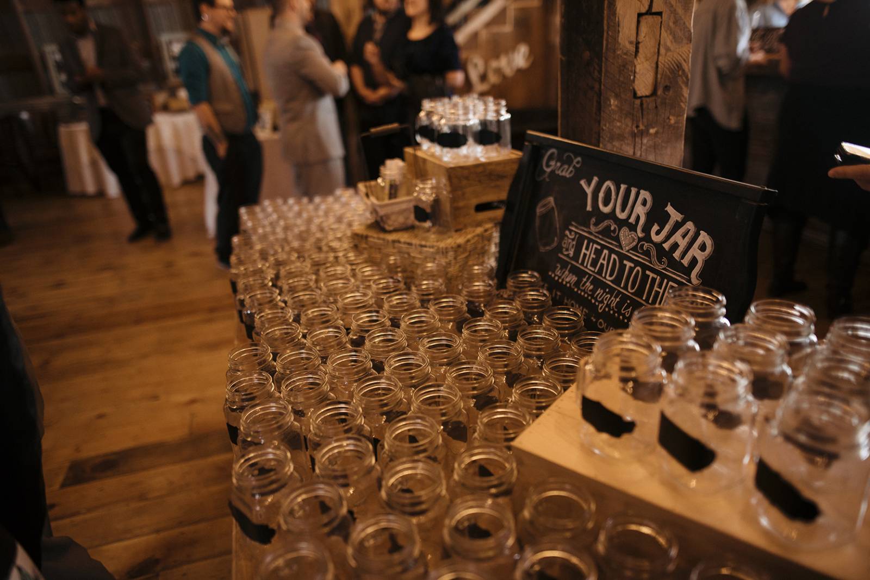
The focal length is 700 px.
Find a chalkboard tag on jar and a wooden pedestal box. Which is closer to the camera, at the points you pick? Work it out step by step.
Chalkboard tag on jar: pixel (684, 446), depth: about 68.7 cm
Wooden pedestal box: pixel (468, 184), depth: about 139.7 cm
Comparison: 68.7 < 139.7
Closer to the camera: chalkboard tag on jar
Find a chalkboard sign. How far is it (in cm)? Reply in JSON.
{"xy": [628, 230], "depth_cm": 108.5}
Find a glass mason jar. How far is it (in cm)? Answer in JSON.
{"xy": [707, 422], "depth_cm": 70.1}
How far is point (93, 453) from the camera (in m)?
1.825
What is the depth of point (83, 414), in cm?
201.9
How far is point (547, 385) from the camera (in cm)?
91.2
